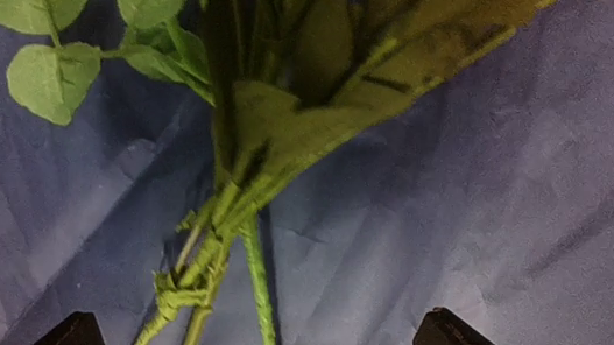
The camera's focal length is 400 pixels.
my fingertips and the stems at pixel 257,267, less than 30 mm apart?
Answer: no
